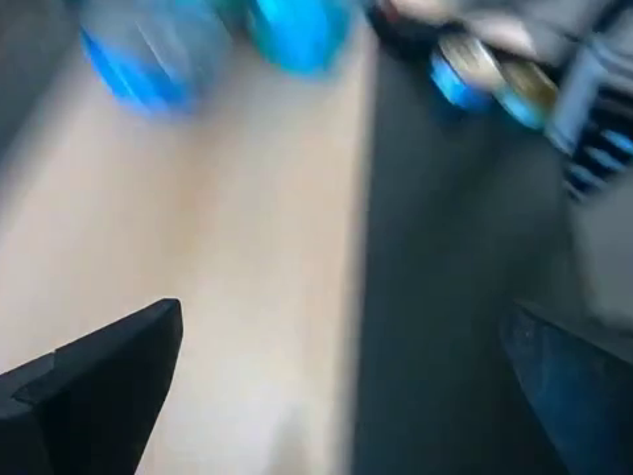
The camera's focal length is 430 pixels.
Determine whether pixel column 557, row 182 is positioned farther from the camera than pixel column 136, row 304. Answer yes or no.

Yes.

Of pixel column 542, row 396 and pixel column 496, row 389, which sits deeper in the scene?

Pixel column 496, row 389.

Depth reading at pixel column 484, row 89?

Approx. 24.3 inches.

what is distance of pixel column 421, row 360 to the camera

Approx. 15.6 inches.

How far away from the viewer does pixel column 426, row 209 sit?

Approx. 19.3 inches.

